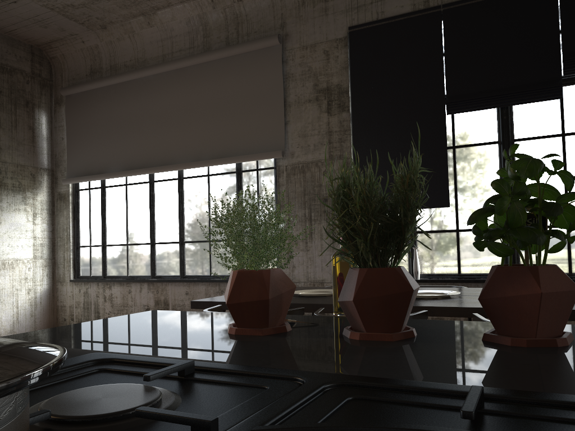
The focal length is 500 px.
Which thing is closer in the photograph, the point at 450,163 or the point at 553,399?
the point at 553,399

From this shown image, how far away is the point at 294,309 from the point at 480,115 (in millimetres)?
3887

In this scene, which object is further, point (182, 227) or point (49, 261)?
point (49, 261)

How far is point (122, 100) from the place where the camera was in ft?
27.8

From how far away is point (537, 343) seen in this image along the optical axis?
728 millimetres

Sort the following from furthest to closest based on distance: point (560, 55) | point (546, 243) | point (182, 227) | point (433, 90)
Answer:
point (182, 227), point (433, 90), point (560, 55), point (546, 243)

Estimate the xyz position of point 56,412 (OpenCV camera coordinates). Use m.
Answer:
(-0.21, 0.17, 0.45)

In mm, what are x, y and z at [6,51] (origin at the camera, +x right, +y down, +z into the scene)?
(-4814, -3088, 8525)

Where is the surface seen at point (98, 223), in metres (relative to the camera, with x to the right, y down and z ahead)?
(-3.37, -0.14, 8.88)

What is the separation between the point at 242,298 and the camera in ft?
2.97

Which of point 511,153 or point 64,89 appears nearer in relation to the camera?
point 511,153

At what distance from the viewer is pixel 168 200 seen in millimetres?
8184

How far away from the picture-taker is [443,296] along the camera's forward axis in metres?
3.97

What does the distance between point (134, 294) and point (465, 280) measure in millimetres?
5279

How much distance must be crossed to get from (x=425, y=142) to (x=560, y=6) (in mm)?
2065

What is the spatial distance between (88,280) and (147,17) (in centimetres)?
455

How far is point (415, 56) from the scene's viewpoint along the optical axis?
633cm

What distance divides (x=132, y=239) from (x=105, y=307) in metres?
1.29

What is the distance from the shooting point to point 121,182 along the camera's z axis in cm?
866

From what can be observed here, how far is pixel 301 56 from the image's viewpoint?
7.04m

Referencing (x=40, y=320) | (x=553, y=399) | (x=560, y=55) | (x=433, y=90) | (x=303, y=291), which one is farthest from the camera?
(x=40, y=320)

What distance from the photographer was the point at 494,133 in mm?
5973

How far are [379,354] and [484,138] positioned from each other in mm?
5920
